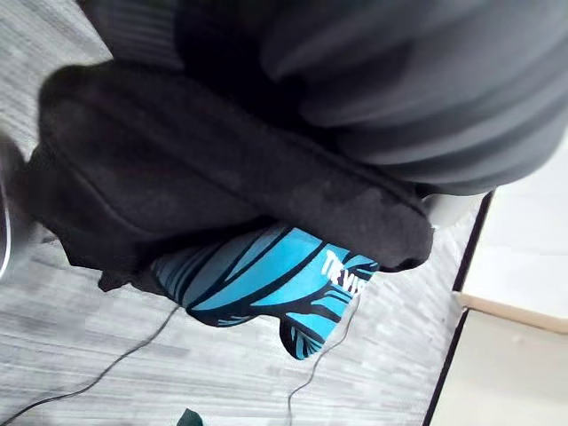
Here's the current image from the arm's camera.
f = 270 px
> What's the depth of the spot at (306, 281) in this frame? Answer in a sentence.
Measured from the camera, the spot at (306, 281) is 79 millimetres away.
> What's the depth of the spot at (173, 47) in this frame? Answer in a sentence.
Measured from the camera, the spot at (173, 47) is 65 millimetres away.
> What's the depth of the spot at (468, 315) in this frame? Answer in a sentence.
Measured from the camera, the spot at (468, 315) is 2214 millimetres away.
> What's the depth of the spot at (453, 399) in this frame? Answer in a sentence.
Measured from the camera, the spot at (453, 399) is 2060 millimetres away.
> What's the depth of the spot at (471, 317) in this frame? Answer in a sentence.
Measured from the camera, the spot at (471, 317) is 2199 millimetres away.
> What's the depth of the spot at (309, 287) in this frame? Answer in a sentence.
Measured from the camera, the spot at (309, 287) is 79 millimetres away.
